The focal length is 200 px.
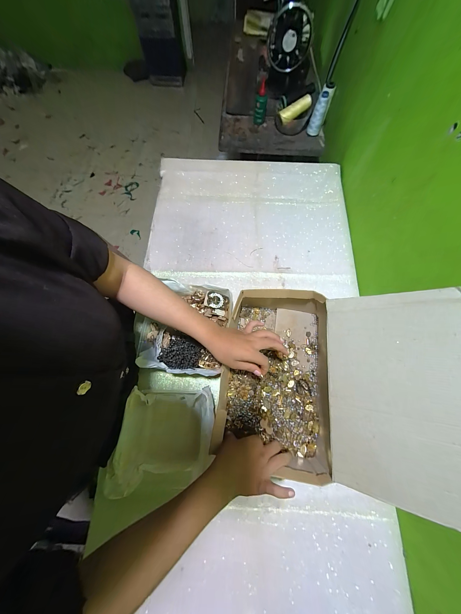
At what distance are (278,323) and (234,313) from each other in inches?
5.37

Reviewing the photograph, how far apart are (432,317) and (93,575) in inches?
21.37

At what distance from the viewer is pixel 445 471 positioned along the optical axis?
0.262 m

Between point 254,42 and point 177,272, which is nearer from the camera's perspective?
point 177,272

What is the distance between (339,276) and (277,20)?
0.742 m

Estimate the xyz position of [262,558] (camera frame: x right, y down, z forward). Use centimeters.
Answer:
(6.1, 47.5, 38.2)

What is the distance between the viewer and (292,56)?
64.1 cm

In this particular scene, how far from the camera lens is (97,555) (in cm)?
24.0

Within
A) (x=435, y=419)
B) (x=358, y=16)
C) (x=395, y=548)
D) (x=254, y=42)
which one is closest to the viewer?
(x=435, y=419)

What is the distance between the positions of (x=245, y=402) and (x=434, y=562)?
14.93 inches

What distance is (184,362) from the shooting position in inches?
16.94

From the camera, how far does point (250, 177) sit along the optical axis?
67.3 centimetres

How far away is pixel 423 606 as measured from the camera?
341mm

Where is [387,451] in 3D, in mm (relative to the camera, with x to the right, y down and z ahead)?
(234, 216, 301)

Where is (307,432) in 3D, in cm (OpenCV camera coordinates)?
(16.0, 26.2, 41.9)

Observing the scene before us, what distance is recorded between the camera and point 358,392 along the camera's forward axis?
342 mm

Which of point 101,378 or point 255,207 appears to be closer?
point 101,378

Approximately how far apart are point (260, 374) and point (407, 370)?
0.228 metres

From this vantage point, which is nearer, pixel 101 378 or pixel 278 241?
pixel 101 378

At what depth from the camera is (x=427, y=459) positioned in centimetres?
27.5

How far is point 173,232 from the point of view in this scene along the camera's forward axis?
0.614 meters

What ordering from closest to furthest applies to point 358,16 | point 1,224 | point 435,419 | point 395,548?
1. point 1,224
2. point 435,419
3. point 395,548
4. point 358,16

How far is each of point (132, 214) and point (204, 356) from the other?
150.4cm
